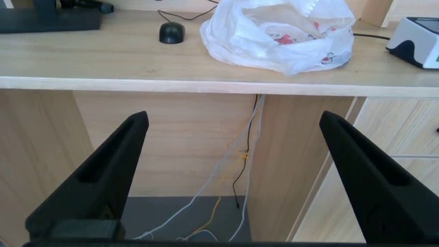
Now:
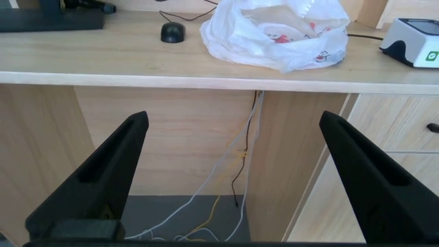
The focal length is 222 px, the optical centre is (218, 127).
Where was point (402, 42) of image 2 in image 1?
[411, 42]
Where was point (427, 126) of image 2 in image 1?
[437, 130]
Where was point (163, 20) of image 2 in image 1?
[162, 20]
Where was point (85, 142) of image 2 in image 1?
[84, 145]
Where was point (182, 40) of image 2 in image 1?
[182, 40]
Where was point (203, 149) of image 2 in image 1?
[204, 151]
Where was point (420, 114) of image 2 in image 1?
[430, 117]
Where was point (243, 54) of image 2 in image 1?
[245, 56]
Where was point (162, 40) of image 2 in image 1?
[160, 41]
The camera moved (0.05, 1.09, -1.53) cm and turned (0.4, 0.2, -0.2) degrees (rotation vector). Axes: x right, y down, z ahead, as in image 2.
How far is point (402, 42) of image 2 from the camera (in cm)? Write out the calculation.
Same point in image 1: (411, 42)
Lens distortion: too large to triangulate
Depth ≈ 42.9 cm
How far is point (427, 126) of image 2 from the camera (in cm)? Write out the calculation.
Same point in image 1: (437, 130)
Lens distortion: too large to triangulate
Depth ≈ 41.8 cm
